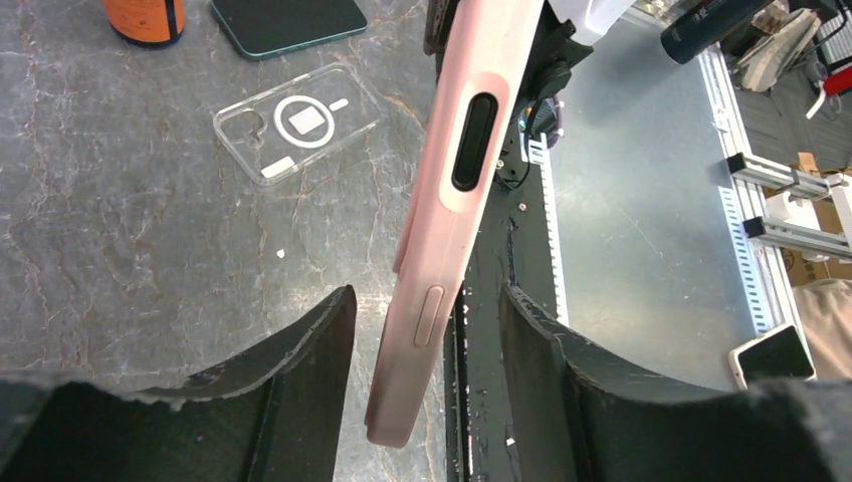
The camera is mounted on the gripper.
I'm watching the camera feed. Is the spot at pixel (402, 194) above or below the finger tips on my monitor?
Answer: In the frame, the spot at pixel (402, 194) is above the finger tips.
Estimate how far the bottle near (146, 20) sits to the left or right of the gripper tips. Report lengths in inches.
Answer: Close to 8.9 in to the left.
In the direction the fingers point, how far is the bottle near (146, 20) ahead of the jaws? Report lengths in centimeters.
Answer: About 27.5 cm.
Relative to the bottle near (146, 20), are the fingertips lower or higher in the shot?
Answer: In the shot, the fingertips appear lower than the bottle near (146, 20).
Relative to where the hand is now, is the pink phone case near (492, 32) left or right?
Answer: From what I can see, right.
